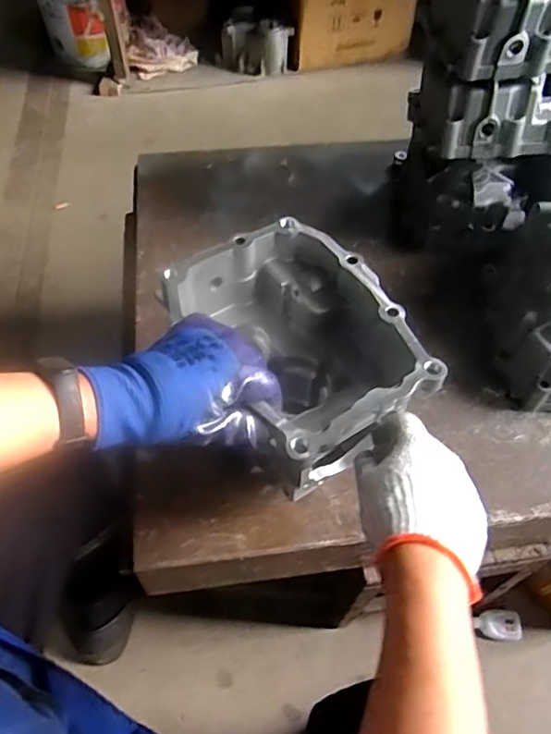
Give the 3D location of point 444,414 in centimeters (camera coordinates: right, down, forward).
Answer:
(20.3, 5.7, 67.6)

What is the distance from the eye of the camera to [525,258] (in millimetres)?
701

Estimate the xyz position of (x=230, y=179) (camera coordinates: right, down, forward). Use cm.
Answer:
(-7.3, -30.6, 92.1)

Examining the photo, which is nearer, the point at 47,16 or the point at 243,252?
the point at 243,252

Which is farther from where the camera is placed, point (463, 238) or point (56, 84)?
point (56, 84)

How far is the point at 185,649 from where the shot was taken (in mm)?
879

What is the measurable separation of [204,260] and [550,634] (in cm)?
80.4

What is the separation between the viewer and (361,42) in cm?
189.2

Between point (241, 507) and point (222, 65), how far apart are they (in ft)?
5.961

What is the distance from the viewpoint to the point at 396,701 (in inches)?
10.64

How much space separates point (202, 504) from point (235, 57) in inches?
70.73

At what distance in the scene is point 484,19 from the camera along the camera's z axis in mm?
618

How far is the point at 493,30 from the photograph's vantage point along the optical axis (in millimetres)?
623

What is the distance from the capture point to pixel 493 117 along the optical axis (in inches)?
27.46

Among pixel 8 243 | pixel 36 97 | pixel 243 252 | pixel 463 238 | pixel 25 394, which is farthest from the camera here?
pixel 36 97

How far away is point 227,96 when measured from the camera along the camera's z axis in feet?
6.233

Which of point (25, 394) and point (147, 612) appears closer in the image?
point (25, 394)

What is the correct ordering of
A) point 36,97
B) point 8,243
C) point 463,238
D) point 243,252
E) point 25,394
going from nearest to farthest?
point 25,394, point 243,252, point 463,238, point 8,243, point 36,97

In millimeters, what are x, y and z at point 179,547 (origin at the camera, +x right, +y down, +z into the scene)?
(-97, 184, 573)

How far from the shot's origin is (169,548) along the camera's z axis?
57.2 cm

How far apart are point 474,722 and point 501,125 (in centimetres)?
66.7

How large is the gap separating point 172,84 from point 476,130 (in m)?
1.490

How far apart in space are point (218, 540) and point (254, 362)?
0.233m
